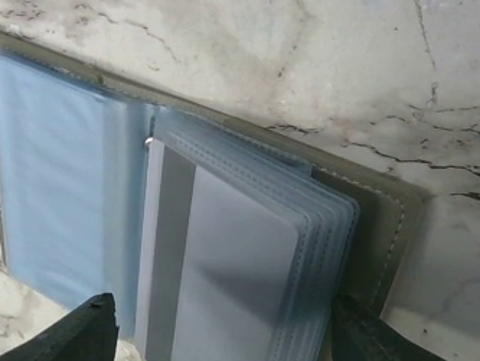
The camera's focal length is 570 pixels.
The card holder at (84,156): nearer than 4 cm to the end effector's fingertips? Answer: Nope.
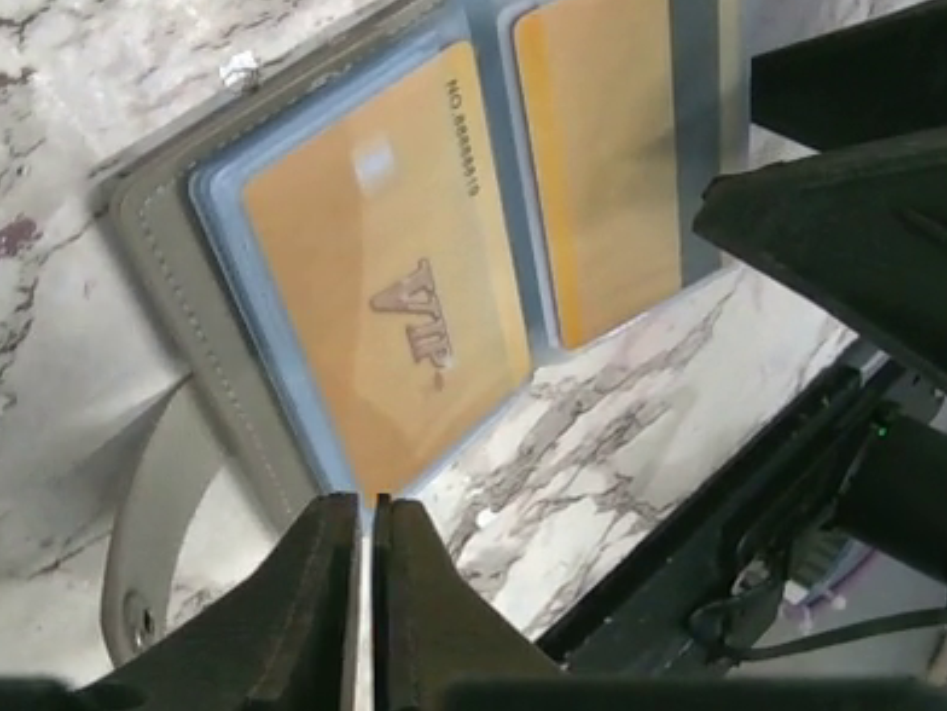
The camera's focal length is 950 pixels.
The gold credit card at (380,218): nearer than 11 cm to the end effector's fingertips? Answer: Yep.
